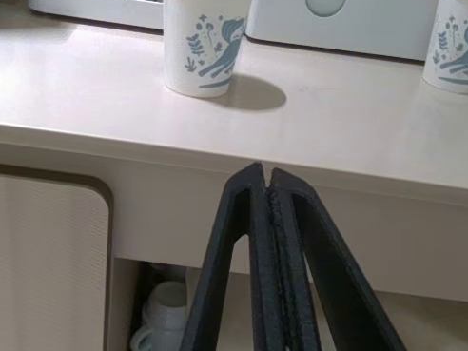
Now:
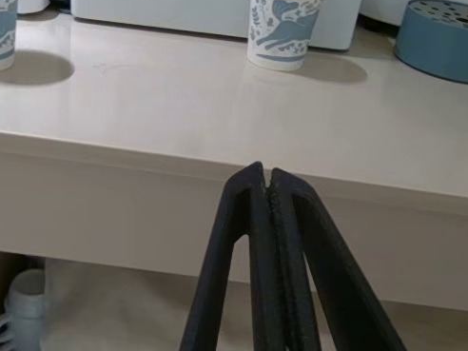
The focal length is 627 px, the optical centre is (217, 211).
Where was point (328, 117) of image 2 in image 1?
out of view
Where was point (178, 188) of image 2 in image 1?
[422, 212]
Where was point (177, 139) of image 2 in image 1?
[418, 165]
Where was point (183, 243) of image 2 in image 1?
[410, 263]
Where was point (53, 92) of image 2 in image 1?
[280, 117]
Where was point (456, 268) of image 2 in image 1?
out of view
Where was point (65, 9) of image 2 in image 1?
hidden
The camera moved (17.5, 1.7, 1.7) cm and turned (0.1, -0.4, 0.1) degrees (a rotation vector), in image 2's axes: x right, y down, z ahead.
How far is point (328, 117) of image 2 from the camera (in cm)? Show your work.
Match in image 1: out of view, so can't triangulate
Depth: about 49.7 cm
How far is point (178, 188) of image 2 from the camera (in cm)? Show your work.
Match in image 1: (422, 212)
Lens distortion: small
Corrected for the turn = (422, 212) rotated by (-0.1, 0.4, -0.1) degrees = (427, 213)
Shift in x = 427 - 178 = 249 px
Pixels from centre = 427 - 217 = 210 px
Depth = (focal length * move right - pixels from centre * move ahead) / shift = (627 * 17.5 - 210 * 1.7) / 249 = (10972.5 - 357) / 249 = 10615.5 / 249 = 42.6 cm
